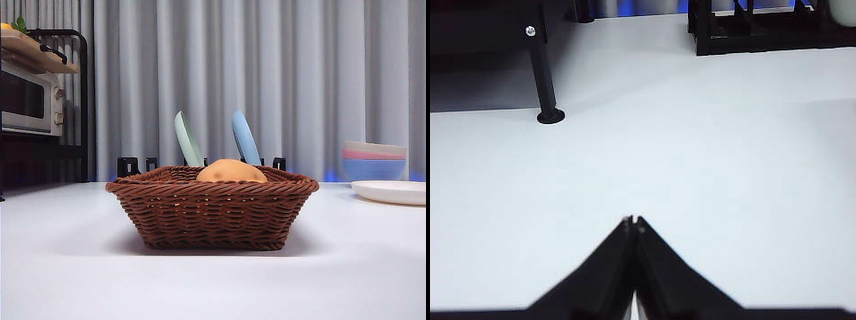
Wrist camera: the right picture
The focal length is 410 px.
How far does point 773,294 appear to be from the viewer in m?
0.237

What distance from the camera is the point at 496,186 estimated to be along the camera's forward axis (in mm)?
331

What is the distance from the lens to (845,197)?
302 millimetres

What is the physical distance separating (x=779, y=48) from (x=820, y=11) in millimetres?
69

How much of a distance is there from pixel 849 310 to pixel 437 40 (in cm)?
37.2

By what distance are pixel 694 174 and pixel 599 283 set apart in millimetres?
250

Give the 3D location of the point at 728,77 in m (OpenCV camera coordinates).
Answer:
(0.103, -0.099, 0.490)

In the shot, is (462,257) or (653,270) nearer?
(653,270)

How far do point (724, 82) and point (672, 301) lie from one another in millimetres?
424

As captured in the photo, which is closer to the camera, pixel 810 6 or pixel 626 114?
pixel 626 114

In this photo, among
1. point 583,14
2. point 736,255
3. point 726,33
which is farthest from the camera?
point 583,14

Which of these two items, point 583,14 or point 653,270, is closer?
point 653,270

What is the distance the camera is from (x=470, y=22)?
0.350 metres

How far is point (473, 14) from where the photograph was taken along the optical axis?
1.138 feet

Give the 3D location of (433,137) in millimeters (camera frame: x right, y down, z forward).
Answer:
(-209, -23, 403)

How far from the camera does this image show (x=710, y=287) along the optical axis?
87mm

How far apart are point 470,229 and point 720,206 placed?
0.593 ft

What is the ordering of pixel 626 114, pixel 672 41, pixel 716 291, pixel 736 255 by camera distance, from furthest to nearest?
pixel 672 41 → pixel 626 114 → pixel 736 255 → pixel 716 291

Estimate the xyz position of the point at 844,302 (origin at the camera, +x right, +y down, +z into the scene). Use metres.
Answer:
(0.111, 0.078, 0.231)

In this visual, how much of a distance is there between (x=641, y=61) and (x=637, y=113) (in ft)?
0.487

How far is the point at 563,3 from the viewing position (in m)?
0.473

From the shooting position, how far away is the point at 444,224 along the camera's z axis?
295 millimetres

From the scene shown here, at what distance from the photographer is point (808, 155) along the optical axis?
347 millimetres
